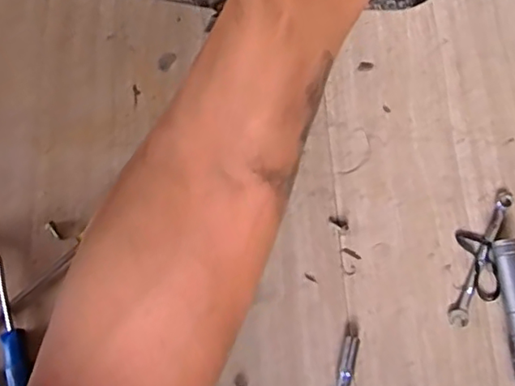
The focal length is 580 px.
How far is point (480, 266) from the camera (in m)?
0.597
